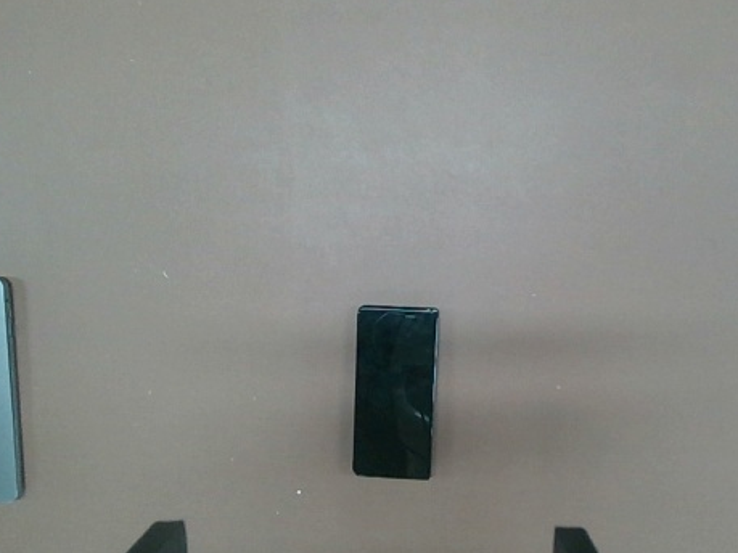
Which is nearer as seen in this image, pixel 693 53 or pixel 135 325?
pixel 693 53

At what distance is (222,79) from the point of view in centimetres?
55.9

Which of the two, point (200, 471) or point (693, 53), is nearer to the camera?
point (693, 53)

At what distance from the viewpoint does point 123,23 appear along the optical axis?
1.851 feet

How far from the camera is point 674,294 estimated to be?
1.745 ft

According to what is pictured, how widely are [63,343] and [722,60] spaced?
0.635m

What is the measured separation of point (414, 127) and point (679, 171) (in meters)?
0.233

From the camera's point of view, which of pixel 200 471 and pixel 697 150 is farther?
pixel 200 471

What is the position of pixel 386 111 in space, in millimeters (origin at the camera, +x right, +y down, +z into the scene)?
(16, -142, 547)

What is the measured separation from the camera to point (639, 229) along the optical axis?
531mm

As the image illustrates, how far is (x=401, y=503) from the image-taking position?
0.570m

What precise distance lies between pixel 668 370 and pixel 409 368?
0.234 metres

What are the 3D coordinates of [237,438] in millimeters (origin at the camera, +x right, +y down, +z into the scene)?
(-122, 151, 581)

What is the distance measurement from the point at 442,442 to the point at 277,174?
0.931 feet

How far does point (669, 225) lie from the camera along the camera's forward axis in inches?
20.80

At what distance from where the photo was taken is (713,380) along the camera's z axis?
1.749 feet

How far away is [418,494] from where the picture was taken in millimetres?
568

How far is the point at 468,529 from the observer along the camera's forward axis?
1.854 ft

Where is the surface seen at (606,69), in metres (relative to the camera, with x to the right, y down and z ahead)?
(0.203, -0.176, 0.525)

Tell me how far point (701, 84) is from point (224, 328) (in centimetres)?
46.9

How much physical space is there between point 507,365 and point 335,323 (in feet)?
0.524
